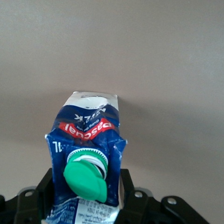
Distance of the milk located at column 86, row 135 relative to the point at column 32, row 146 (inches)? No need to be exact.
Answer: Around 9in.
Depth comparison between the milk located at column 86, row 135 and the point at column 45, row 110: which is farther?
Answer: The point at column 45, row 110.
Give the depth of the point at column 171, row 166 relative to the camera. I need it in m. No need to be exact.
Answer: Around 0.34m.
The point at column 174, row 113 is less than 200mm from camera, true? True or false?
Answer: False.
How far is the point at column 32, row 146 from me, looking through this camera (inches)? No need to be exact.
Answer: Around 13in.
